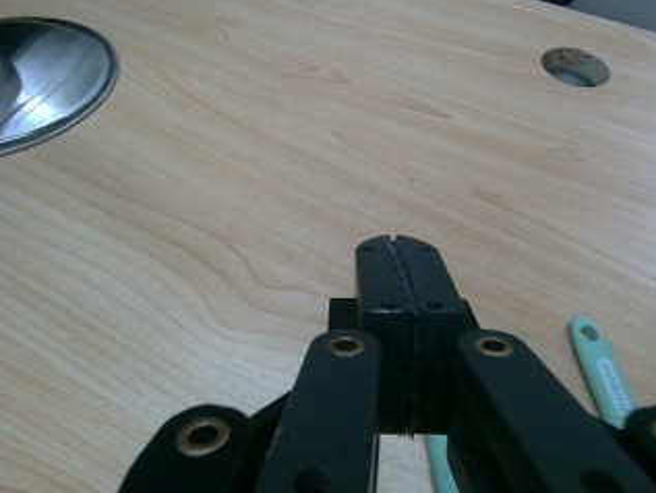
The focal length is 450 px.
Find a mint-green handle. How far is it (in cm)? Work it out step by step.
Location: (603, 375)
Edge pixels: (585, 377), (618, 364)
Span in the image = sqrt((618 - 585)**2 + (377 - 364)**2) = 35 px
Actual span ~ 1.5 cm
Distance = focal length * actual span / span in the image = 450 * 1.5 / 35 = 19.3 cm
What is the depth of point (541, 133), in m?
0.281
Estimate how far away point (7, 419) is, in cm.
16.9
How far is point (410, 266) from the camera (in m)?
0.098
